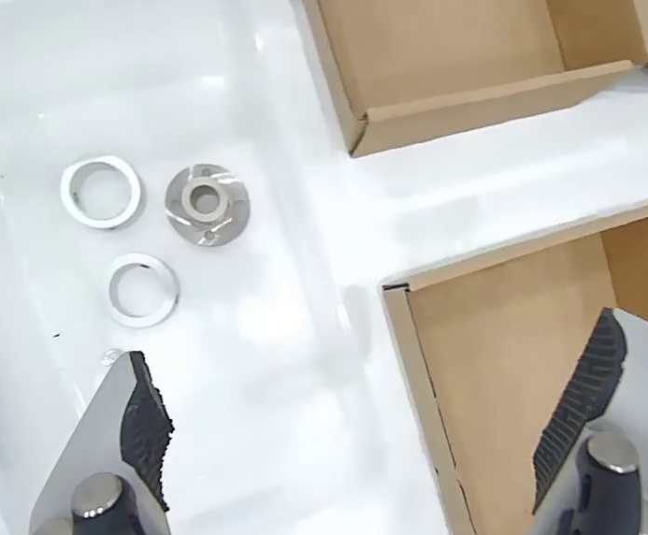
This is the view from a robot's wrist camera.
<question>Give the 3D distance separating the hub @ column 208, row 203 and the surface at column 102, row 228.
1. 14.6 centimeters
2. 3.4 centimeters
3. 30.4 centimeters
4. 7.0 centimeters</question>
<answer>4.</answer>
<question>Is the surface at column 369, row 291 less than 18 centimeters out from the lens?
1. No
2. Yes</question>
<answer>1.</answer>
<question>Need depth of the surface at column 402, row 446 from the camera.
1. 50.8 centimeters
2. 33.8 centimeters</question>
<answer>2.</answer>
